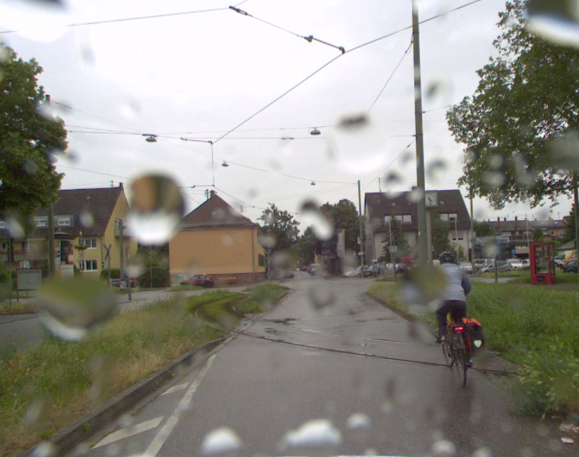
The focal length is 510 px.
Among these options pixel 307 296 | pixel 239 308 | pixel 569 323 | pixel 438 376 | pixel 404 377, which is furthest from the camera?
pixel 307 296

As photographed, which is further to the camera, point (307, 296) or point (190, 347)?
point (307, 296)

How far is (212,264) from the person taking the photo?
60.9 meters

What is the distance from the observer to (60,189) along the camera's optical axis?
24.7m

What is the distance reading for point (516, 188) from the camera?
112 feet

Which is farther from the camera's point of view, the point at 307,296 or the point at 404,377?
the point at 307,296

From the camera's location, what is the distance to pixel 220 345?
10.5 m

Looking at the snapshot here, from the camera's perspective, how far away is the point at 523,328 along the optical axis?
8.76m

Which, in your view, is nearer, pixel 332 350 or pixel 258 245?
pixel 332 350

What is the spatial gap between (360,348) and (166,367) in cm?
354

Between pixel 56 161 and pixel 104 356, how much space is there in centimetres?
2034

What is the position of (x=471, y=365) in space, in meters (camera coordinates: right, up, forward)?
(2.29, -1.70, 6.20)

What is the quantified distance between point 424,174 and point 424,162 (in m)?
0.45

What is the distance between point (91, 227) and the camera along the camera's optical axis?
216 ft

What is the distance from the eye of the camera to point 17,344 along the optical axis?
7.04 m

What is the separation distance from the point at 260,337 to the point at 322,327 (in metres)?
1.80

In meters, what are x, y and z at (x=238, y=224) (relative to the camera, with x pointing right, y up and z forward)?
(-5.91, 0.35, 61.32)

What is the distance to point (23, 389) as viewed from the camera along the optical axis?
231 inches

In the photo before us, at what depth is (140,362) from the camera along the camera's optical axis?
737cm

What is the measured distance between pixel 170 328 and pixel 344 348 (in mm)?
3286

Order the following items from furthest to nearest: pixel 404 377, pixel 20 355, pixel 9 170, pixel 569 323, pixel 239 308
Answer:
pixel 9 170 → pixel 239 308 → pixel 569 323 → pixel 20 355 → pixel 404 377

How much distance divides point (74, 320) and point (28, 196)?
1892 centimetres

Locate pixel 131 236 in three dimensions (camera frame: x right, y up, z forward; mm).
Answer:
(-21282, -1282, 71212)
